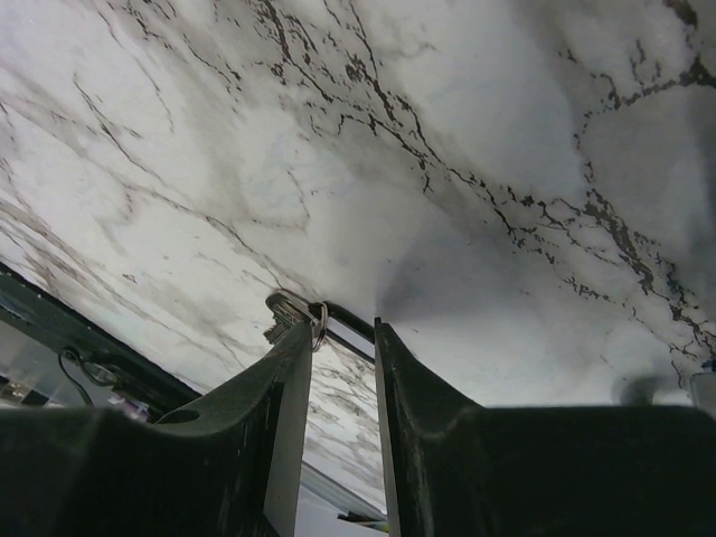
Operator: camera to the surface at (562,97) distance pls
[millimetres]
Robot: It's about 74mm away.
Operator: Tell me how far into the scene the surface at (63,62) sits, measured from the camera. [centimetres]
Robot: Around 10.8cm.
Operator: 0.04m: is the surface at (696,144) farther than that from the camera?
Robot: yes
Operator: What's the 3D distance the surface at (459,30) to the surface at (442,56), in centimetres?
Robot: I'd say 0.5cm.
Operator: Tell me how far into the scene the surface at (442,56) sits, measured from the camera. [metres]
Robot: The surface at (442,56) sits about 0.076m away.
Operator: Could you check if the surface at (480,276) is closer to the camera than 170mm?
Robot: yes
